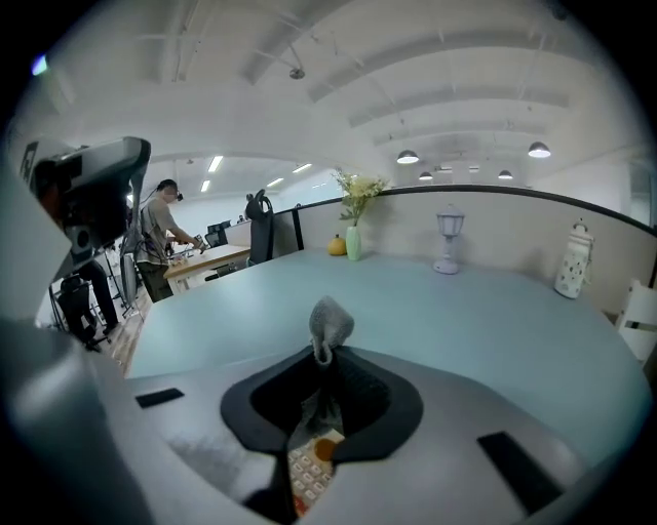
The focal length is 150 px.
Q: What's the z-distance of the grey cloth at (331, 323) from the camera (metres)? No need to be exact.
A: 0.10
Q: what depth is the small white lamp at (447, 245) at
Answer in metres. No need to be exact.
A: 0.37
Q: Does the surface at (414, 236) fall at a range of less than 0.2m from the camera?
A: No.
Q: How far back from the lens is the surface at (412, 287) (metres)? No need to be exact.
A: 0.34
